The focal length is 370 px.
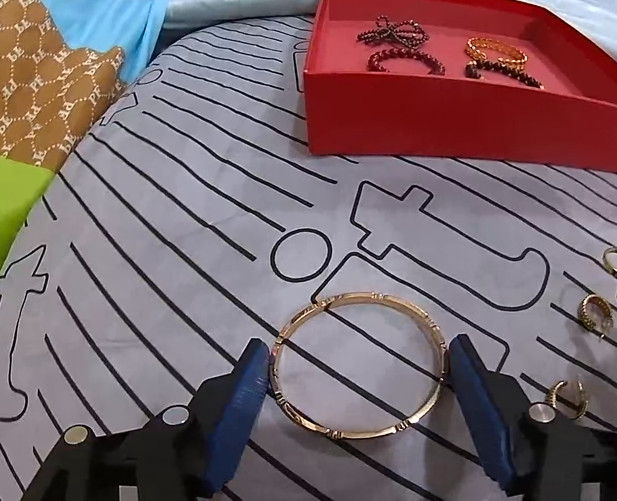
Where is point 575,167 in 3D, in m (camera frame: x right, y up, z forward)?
(0.159, 0.051, 0.173)

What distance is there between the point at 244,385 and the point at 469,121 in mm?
154

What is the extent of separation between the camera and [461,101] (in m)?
0.15

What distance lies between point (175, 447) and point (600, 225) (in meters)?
0.21

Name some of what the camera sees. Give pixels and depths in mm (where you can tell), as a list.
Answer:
- gold bangle (359, 373)
- striped grey bedsheet (165, 277): 149 mm
- red tray (475, 128): 164 mm

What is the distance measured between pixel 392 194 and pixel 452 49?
20.8 cm

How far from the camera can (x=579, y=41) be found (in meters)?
0.22

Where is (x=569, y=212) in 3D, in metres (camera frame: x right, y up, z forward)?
(0.134, 0.020, 0.154)

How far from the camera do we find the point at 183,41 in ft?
1.03

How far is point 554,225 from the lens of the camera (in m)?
0.15

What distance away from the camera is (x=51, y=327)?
0.442ft

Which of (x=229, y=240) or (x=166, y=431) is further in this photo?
(x=229, y=240)

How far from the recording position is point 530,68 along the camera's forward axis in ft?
0.85

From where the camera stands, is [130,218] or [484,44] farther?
[484,44]

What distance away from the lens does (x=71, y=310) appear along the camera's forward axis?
5.48 inches

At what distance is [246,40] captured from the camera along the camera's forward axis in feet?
1.00

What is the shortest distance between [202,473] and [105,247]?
0.432ft
